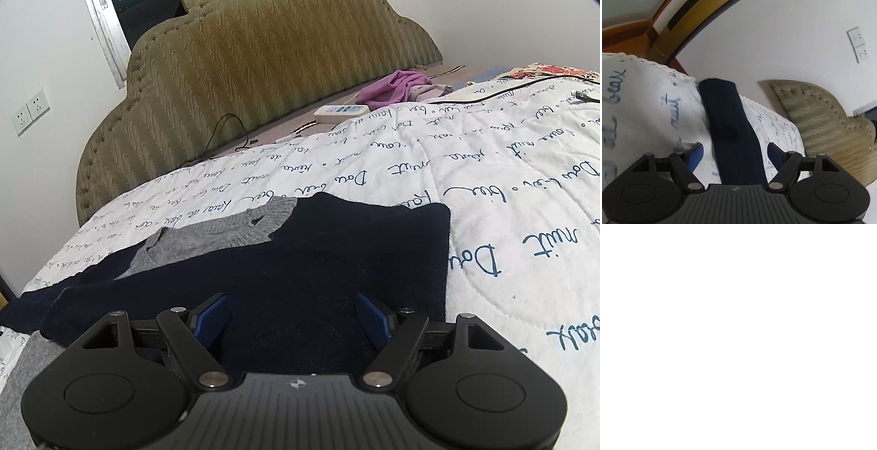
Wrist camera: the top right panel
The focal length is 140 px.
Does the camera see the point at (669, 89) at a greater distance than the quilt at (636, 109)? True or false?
true

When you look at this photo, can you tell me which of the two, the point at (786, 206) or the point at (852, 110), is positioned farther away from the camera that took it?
the point at (852, 110)

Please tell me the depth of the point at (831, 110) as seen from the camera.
610 millimeters

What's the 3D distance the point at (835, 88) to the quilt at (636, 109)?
782 millimeters

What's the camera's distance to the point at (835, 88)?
588 millimeters

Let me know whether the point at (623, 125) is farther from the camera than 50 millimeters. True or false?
true

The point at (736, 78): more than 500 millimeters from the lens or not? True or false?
true

